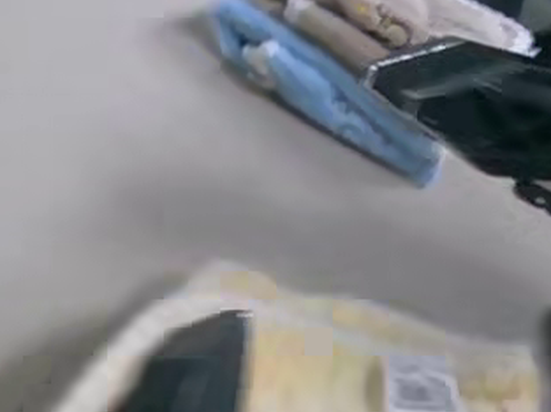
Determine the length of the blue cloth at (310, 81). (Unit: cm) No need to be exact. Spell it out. Seventeen centimetres.
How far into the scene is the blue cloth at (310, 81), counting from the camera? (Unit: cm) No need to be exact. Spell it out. Forty-one centimetres.
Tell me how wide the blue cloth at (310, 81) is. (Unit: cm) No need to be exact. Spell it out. Four centimetres.
